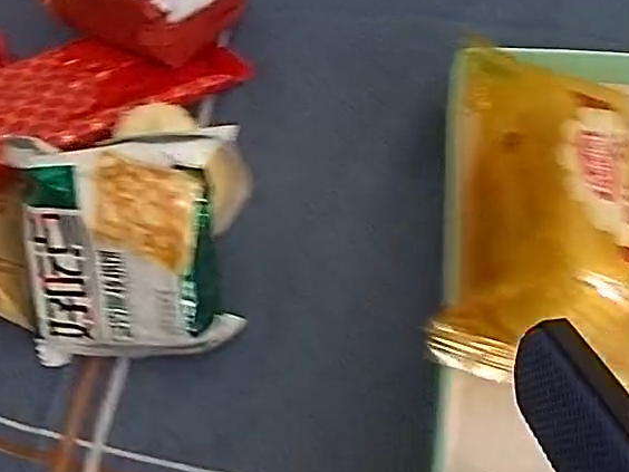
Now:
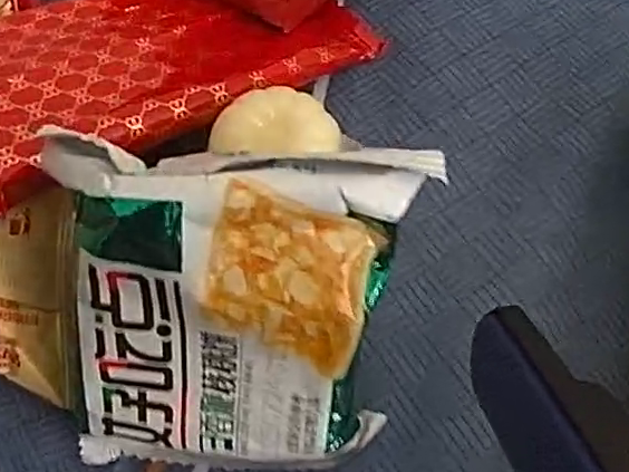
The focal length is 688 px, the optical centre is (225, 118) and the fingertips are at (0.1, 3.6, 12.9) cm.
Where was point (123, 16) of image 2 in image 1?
[63, 67]
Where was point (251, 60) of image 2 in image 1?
[150, 90]
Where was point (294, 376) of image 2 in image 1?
[156, 276]
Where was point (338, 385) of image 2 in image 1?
[184, 280]
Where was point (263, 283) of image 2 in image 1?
[128, 213]
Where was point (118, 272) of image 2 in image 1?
[45, 215]
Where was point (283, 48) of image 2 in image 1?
[175, 80]
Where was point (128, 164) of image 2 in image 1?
[48, 149]
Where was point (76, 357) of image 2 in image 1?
[30, 283]
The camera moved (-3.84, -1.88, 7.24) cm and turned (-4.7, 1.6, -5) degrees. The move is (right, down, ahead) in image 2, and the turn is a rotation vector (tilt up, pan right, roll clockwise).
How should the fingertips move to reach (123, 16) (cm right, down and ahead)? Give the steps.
Same point in image 1: (63, 67)
Lens distortion: small
Corrected for the turn = (63, 67) rotated by (4.7, -1.6, 5) degrees = (48, -6)
Shift in x = 48 - 123 = -75 px
Pixels from centre = 48 - 225 = -177 px
Depth = (focal length × move right - pixels from centre × move ahead) / shift = (688 × (-3.84) - (-177) × 7.24) / (-75) = (-2641.92 - (-1281.48)) / (-75) = -1360.44 / (-75) = 18.1 cm
Right of the camera = (x - centre x) × depth / focal length = (123 - 225) × 18.1 / 688 = -2.7 cm
Down from the camera = (y - centre y) × depth / focal length = (16 - 118) × 18.1 / 688 = -2.7 cm
From the fingertips = (right, down, depth) - fingertips = (-2.7, -2.7, 18.1) - (0.1, 3.6, 12.9) = (-2.8, -6.3, 5.2) cm
If I closed now, would that point be between the fingertips? no
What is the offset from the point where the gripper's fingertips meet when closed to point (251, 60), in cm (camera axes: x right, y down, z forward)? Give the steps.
Same point in image 1: (150, 90)
Lens distortion: small
Corrected for the turn = (150, 90) rotated by (4.7, -1.6, 5) degrees = (135, 26)
Shift in x = 135 - 251 = -116 px
Pixels from centre = 135 - 225 = -90 px
Depth = (focal length × move right - pixels from centre × move ahead) / shift = (688 × (-3.84) - (-90) × 7.24) / (-116) = (-2641.92 - (-651.6)) / (-116) = -1990.32 / (-116) = 17.2 cm
Right of the camera = (x - centre x) × depth / focal length = (251 - 225) × 17.2 / 688 = 0.7 cm
Down from the camera = (y - centre y) × depth / focal length = (60 - 118) × 17.2 / 688 = -1.4 cm
From the fingertips = (right, down, depth) - fingertips = (0.7, -1.4, 17.2) - (0.1, 3.6, 12.9) = (0.6, -5.0, 4.3) cm
If I closed now, would that point be between the fingertips? no
